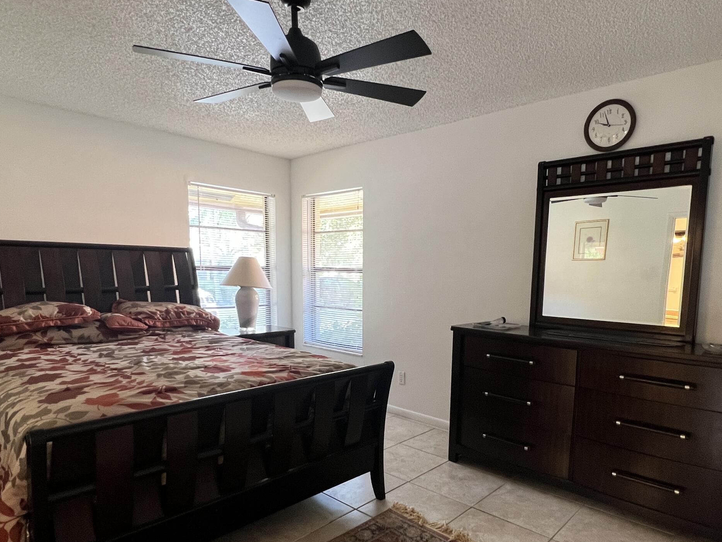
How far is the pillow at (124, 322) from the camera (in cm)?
337.1
